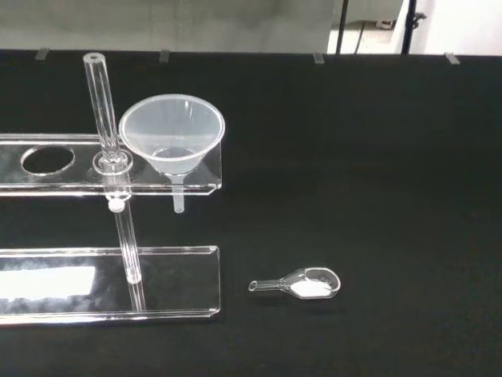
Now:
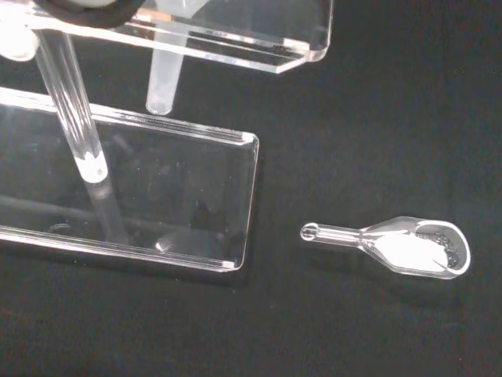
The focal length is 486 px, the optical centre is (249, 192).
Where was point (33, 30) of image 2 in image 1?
[120, 200]
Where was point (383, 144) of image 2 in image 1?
[287, 239]
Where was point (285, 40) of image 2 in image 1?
[208, 184]
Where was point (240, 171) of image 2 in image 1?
[211, 265]
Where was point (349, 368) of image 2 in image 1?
[286, 350]
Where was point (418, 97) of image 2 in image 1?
[302, 212]
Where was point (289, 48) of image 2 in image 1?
[210, 186]
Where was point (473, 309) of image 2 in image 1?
[350, 311]
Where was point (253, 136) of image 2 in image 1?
[215, 246]
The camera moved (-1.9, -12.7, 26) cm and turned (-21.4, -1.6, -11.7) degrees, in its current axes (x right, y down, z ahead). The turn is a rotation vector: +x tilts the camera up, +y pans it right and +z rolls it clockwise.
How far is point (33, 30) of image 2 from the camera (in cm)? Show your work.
Same point in image 1: (120, 200)
Lens distortion: small
Corrected for the turn = (120, 200) rotated by (21.4, 1.6, 11.7) degrees = (146, -15)
Disparity in x = 146 − 33 = 113 px
Pixels from centre = 146 − 249 = -103 px
Depth = (focal length × move right − pixels from centre × move ahead) ÷ disparity = (486 × (-1.9) − (-103) × 26) ÷ 113 = (-923.4 − (-2678)) ÷ 113 = 1754.6 ÷ 113 = 15.5 cm
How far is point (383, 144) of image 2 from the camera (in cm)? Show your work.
Same point in image 1: (287, 239)
Lens distortion: small
Corrected for the turn = (287, 239) rotated by (21.4, 1.6, 11.7) degrees = (311, 64)
Disparity in y = 64 − 144 = -80 px
Pixels from centre = 64 − 192 = -128 px
Depth = (focal length × move down − pixels from centre × move ahead) ÷ disparity = (486 × (-12.7) − (-128) × 26) ÷ (-80) = (-6172.2 − (-3328)) ÷ (-80) = -2844.2 ÷ (-80) = 35.6 cm
